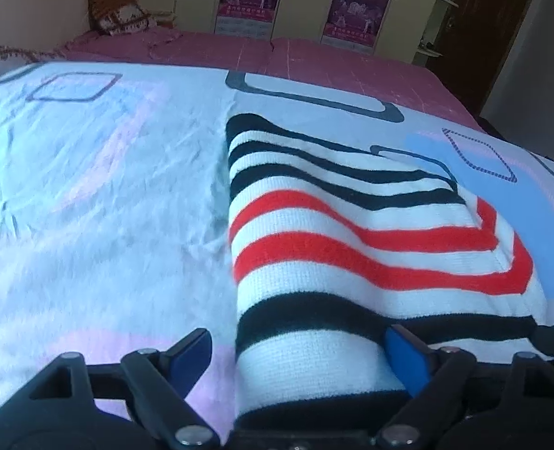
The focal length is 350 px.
Question: How far back from the lens is the patterned bed sheet located at (72, 215)? A rough figure will do.
Answer: 21 cm

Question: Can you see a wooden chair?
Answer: no

Question: is there a pink bedspread here
Answer: yes

Question: what is distance of the dark door to the camera
A rough figure will do.
Answer: 228 cm

